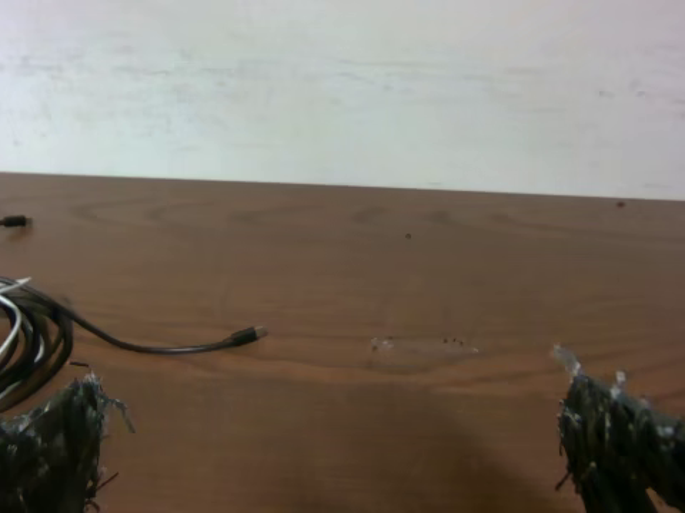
> is point (x=253, y=258) further away than 93cm from cam
Answer in JSON.
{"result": false}
> point (x=376, y=478) or point (x=363, y=171) nearer to camera
Answer in JSON.
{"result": "point (x=376, y=478)"}
> Depth reading at point (x=206, y=89)? In centimeters, please. Roughly is fine. Answer in JSON.
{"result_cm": 54}
> Find the depth of point (x=660, y=76). In centimeters, please. Roughly is fine. Answer in JSON.
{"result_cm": 53}
> What distance separates point (x=638, y=177) from the camera? In centimeters, please. Roughly is fine. Answer in JSON.
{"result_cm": 59}
